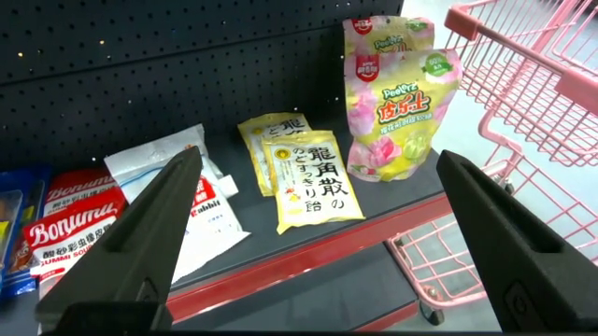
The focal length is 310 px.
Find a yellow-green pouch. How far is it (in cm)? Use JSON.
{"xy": [316, 201], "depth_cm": 46.2}
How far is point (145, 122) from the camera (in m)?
0.531
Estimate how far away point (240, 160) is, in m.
0.548
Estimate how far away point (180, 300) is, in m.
0.393
